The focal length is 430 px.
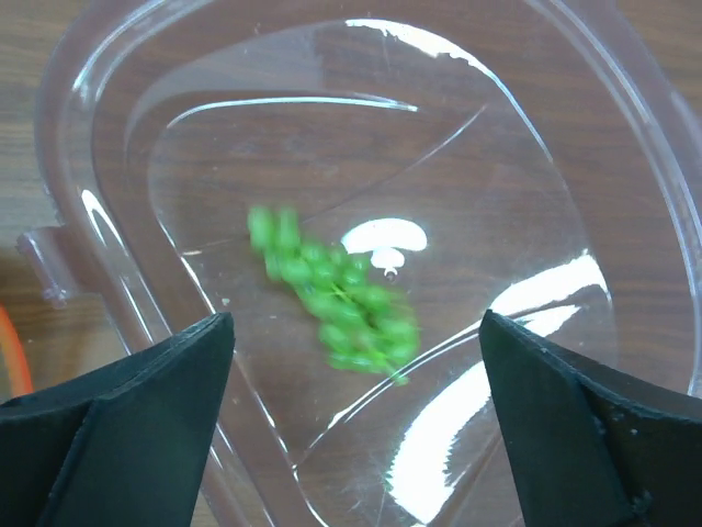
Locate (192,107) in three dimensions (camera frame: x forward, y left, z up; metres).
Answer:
(0.327, 0.128, 0.124)

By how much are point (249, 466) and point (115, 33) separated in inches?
11.29

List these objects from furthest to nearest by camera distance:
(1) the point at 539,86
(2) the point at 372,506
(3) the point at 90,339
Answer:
(1) the point at 539,86
(2) the point at 372,506
(3) the point at 90,339

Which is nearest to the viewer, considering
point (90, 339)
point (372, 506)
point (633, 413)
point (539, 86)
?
point (633, 413)

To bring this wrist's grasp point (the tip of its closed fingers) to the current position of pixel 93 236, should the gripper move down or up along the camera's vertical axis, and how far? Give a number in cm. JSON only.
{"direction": "up", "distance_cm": 3.5}

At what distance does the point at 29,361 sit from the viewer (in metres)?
0.29

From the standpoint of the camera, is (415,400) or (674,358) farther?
(674,358)

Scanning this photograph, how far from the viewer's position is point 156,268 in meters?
0.31

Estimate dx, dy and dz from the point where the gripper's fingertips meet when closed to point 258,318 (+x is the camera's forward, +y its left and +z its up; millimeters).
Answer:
(174, 74, -18)

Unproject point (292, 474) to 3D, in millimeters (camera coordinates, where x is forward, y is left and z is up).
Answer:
(318, 50, -152)

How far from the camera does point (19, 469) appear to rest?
0.06m

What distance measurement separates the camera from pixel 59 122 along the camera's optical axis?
218 mm

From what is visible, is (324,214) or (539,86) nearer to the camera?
(324,214)

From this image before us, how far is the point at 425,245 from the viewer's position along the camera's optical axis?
13.80 inches

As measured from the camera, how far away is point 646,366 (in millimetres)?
379

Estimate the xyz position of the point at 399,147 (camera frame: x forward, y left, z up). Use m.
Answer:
(0.353, -0.033, 0.100)

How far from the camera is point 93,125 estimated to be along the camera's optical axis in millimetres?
227

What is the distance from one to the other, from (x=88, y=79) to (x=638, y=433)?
27.3 centimetres

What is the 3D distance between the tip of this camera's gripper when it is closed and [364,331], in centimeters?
18.8

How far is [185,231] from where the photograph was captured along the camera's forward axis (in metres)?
0.32

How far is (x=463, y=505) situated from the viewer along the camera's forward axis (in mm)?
337

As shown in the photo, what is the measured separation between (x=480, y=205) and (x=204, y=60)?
0.816 ft

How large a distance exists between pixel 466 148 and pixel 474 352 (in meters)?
0.17

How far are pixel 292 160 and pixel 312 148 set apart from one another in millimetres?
19

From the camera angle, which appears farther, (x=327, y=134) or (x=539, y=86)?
(x=539, y=86)

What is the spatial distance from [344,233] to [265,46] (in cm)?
16.1

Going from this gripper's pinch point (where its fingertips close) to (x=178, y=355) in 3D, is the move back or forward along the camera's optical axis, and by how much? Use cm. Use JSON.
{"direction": "back", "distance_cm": 4.4}
